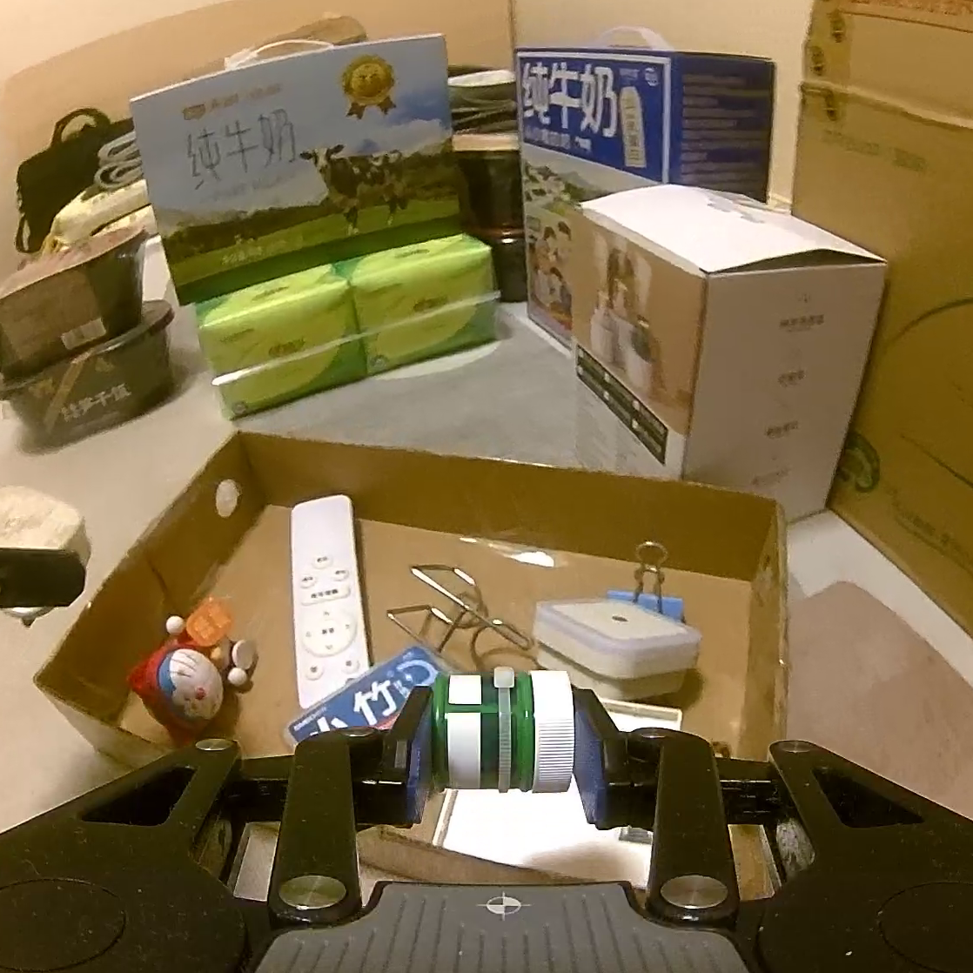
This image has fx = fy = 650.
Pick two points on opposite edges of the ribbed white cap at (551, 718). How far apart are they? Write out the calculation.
Real size ≈ 2.5 cm
Edges: (551, 670), (553, 792)
Size in pixels = √((553 - 551)² + (792 - 670)²) = 122 px
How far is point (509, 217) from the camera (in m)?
0.593
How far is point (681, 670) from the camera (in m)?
0.278
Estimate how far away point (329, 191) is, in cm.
48.7
